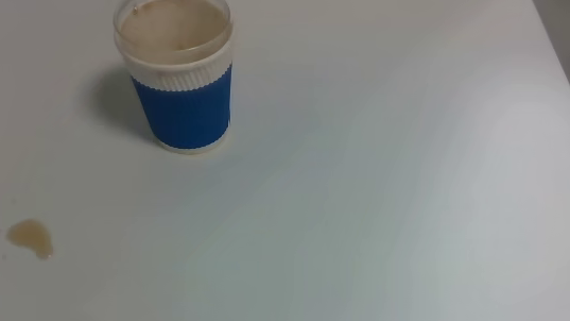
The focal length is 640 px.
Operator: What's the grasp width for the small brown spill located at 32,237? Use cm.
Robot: 1.9
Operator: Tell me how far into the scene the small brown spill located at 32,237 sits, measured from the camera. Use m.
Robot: 0.410
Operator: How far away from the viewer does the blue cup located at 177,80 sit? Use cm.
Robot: 40.1
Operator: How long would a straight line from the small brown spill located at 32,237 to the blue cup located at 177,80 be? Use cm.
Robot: 13.6
